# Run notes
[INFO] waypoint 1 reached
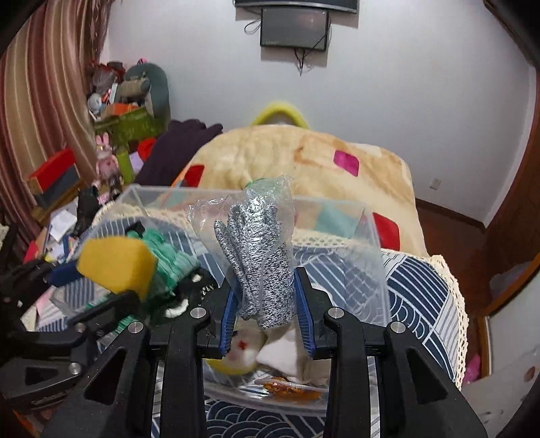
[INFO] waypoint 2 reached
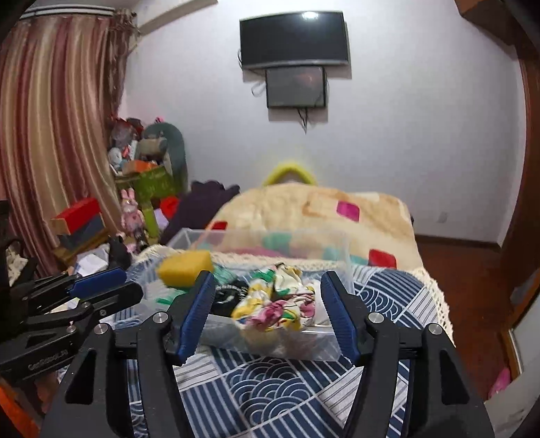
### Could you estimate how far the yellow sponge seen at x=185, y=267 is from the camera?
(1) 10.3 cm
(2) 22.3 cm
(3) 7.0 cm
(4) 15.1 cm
2

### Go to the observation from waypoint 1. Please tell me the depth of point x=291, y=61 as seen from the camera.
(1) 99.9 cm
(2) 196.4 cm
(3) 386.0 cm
1

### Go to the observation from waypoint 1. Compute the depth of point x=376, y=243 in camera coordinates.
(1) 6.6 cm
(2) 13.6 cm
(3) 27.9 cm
2

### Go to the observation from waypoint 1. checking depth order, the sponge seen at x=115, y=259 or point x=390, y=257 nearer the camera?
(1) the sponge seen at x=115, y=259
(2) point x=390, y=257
1

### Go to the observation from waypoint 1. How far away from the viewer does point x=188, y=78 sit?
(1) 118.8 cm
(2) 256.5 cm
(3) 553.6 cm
1

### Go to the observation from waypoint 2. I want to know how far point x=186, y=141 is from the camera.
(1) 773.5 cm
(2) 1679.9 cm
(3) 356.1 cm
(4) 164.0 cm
4

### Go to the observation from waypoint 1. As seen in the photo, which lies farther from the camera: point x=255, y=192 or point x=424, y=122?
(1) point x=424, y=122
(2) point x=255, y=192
1

